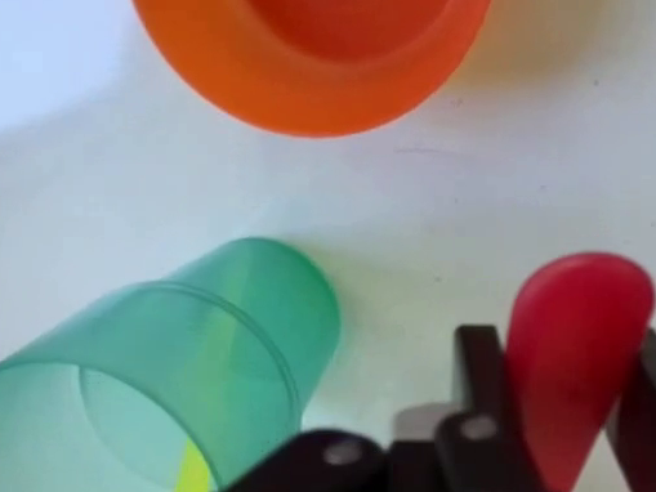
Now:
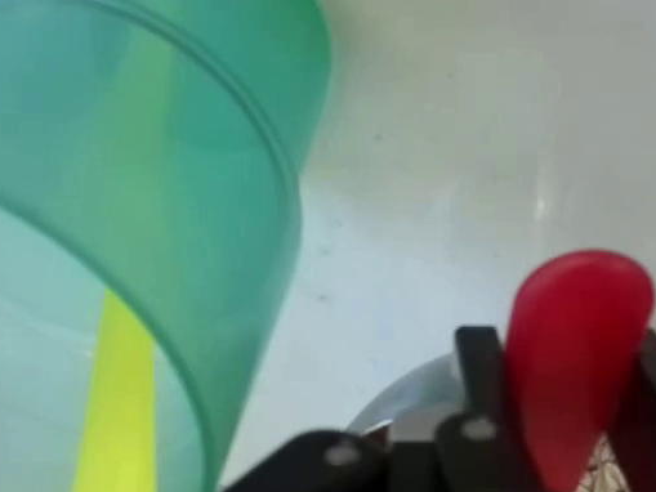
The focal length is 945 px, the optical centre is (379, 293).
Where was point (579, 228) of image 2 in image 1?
hidden
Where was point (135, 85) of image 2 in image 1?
[211, 340]
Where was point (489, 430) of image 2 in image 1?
on the gripper
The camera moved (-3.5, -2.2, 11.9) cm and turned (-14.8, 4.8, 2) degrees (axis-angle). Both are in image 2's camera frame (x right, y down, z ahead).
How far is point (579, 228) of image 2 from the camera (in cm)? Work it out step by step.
Match in image 1: hidden, so can't triangulate
Estimated depth ~ 25.5 cm
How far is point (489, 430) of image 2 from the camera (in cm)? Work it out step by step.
Match in image 1: it moves with the camera, so can't triangulate
Estimated depth ~ 12.6 cm
